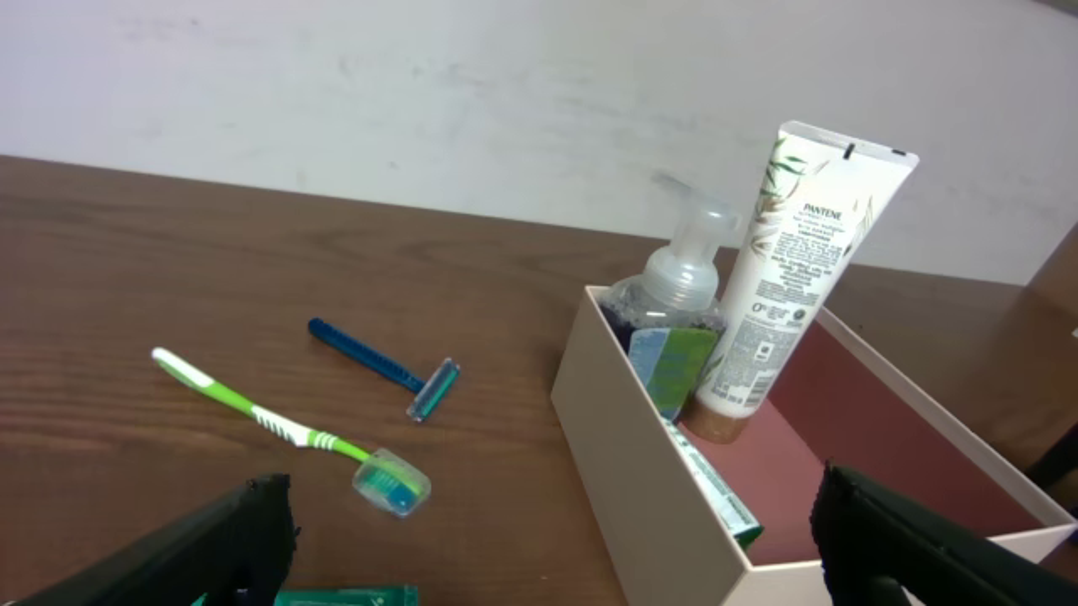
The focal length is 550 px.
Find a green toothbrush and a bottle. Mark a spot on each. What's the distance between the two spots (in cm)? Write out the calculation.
Green toothbrush: at (391, 482), depth ~ 28.1 cm
Bottle: at (661, 305), depth ~ 30.8 cm
Gap in the image plane ~ 17.0 cm
Depth gap = 30.8 - 28.1 = 2.7 cm
Distance = sqrt(gap in the image plane**2 + depth gap**2) = sqrt(17.0**2 + 2.7**2) = 17.2 cm
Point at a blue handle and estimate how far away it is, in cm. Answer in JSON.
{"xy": [324, 330], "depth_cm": 37.5}
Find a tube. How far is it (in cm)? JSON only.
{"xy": [836, 175], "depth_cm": 30.0}
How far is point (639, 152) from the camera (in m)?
0.624
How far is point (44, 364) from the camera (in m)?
0.308
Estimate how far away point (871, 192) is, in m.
0.301
